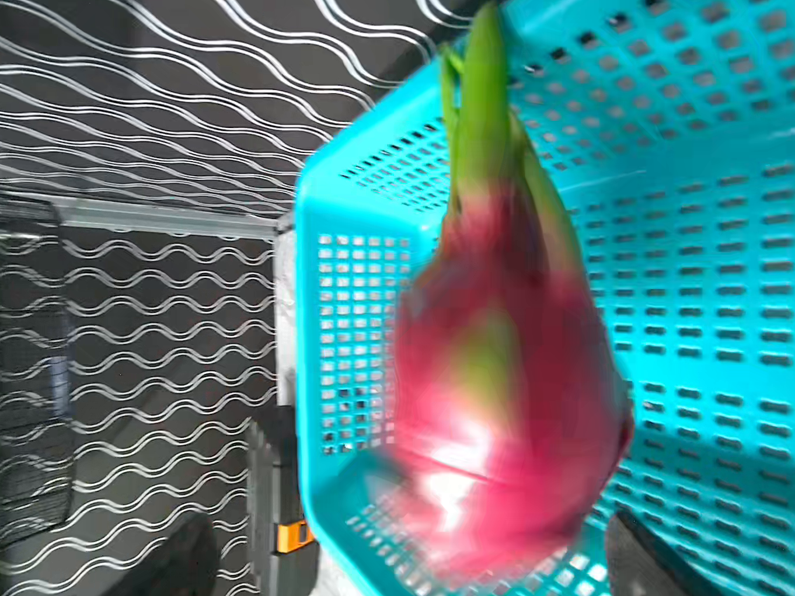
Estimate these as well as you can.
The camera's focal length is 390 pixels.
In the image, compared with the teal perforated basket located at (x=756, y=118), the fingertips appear lower.
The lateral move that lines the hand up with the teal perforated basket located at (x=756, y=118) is 13.7 cm right.
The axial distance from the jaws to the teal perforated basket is 11.5 cm.
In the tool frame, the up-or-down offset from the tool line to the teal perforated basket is 8.4 cm up.
